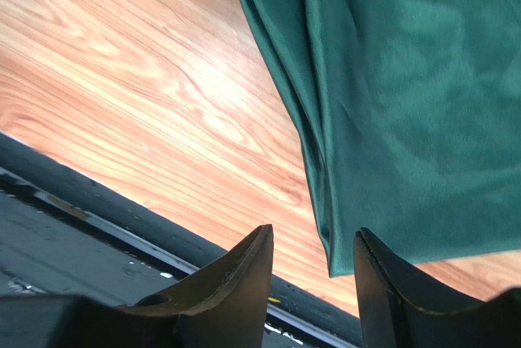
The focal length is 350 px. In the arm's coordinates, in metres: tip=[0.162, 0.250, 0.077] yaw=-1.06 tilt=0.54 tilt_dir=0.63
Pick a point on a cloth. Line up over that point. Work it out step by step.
Cloth: pixel (475, 106)
Spot straight below the gripper: (320, 186)
Offset right in the image ~ 0.083 m
Offset up in the image ~ 0.048 m
Image right, in the arm's axes = (cos(yaw), sin(yaw)) = (cos(-1.06), sin(-1.06)) = (0.489, -0.872)
Image up, in the arm's axes = (-sin(yaw), cos(yaw)) = (0.872, 0.489)
Move = offset right * image right + offset up * image up = 0.083 * (0.489, -0.872) + 0.048 * (0.872, 0.489) = (0.082, -0.049) m
Target = tip + move = (0.162, 0.250) + (0.082, -0.049) = (0.244, 0.201) m
Distance to move = sqrt(0.082**2 + (-0.049)**2) = 0.096 m
Lined up to begin with (within 0.02 m)? 0.096 >= 0.02, so no
